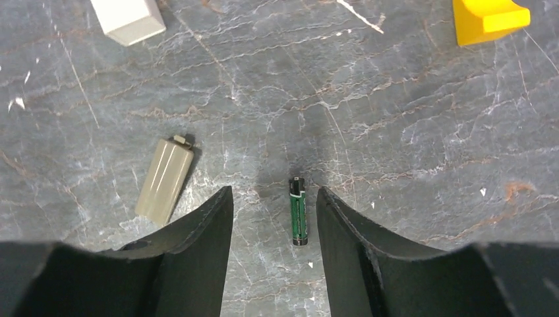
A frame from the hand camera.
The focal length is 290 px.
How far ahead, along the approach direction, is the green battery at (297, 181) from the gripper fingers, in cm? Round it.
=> 2 cm
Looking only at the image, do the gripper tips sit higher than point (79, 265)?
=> yes
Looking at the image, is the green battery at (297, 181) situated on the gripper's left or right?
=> right
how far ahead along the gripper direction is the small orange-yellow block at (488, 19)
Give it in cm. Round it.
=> 8 cm
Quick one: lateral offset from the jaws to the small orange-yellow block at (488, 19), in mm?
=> right by 117 mm
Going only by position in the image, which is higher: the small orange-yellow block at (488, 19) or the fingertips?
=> the small orange-yellow block at (488, 19)
